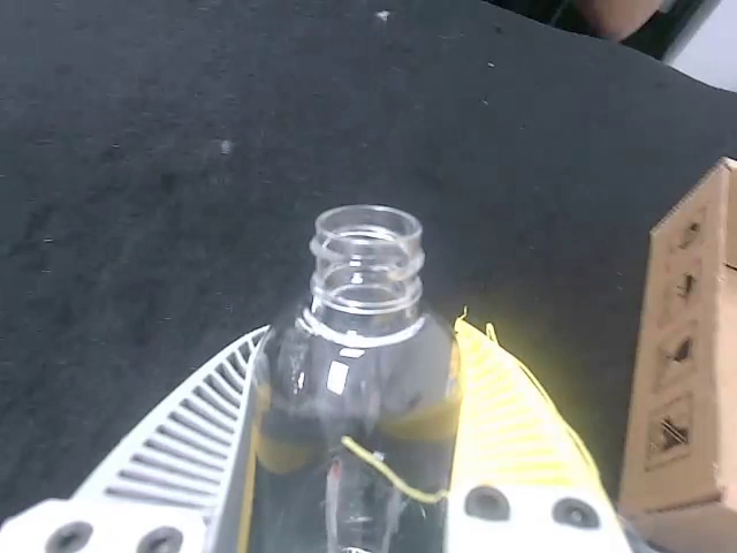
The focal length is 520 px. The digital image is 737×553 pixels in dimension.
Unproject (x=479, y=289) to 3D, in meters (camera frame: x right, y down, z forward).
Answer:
(0.057, 0.009, 0.238)

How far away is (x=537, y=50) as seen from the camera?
37.0 centimetres

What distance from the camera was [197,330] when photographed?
0.206m

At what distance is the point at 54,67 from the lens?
11.22 inches

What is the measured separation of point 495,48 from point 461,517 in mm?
353

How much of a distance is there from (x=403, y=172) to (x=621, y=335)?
0.430 feet

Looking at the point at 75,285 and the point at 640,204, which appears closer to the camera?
the point at 75,285

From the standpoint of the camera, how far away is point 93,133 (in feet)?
0.857

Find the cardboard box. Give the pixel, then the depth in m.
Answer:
(691, 369), 0.178 m

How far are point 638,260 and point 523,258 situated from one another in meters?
0.061

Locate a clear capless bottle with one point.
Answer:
(366,247)

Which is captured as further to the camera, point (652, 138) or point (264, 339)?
point (652, 138)

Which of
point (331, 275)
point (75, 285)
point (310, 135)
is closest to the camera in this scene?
point (331, 275)

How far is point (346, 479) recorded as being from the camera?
9.6cm

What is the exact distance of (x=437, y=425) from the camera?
9.9cm

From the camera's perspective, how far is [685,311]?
0.201m

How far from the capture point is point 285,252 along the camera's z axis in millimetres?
235

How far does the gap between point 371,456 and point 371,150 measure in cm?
21.4

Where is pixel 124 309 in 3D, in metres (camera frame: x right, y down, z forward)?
(-0.091, 0.016, 0.207)
